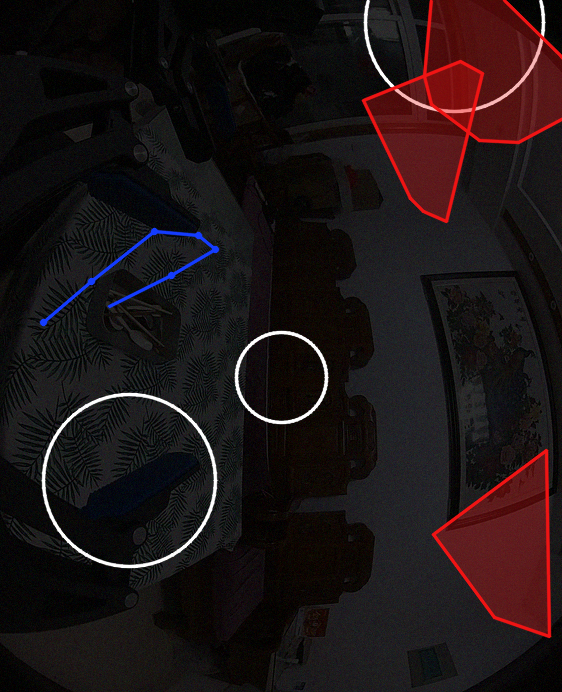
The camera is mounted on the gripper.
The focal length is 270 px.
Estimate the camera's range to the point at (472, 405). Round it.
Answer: 4 feet
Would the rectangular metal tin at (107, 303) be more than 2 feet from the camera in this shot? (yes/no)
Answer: No
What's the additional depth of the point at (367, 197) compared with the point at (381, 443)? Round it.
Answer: 2 feet
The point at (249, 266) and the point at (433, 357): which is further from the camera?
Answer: The point at (433, 357)
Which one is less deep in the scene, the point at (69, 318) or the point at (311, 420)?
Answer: The point at (69, 318)
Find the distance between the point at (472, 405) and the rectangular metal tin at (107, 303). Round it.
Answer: 6 feet
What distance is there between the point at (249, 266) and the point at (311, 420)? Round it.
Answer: 3 feet
